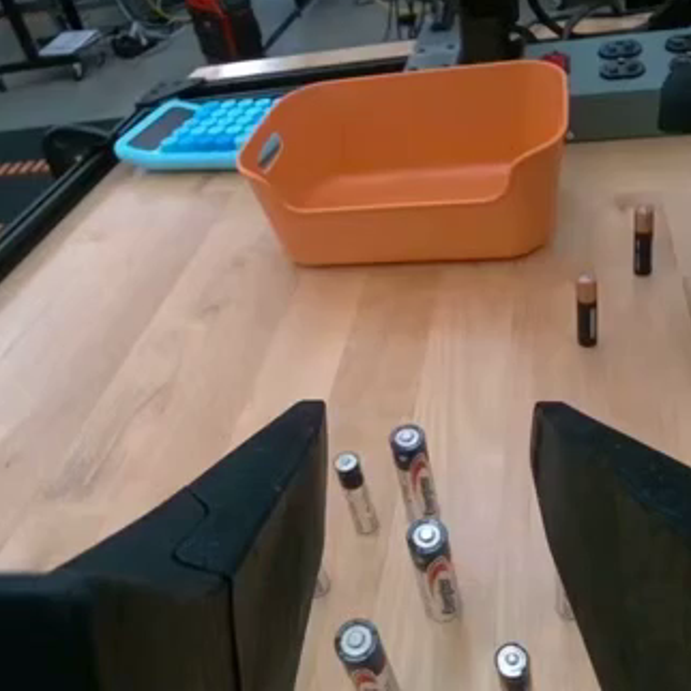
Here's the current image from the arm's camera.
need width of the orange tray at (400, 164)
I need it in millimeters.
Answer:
The orange tray at (400, 164) is approximately 197 mm in width.
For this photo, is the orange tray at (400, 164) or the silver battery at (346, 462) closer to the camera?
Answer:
Of the orange tray at (400, 164) and the silver battery at (346, 462), nearest the camera position is the silver battery.
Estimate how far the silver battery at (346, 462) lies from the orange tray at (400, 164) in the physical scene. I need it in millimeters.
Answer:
The distance from the orange tray at (400, 164) to the silver battery at (346, 462) is 311 mm.
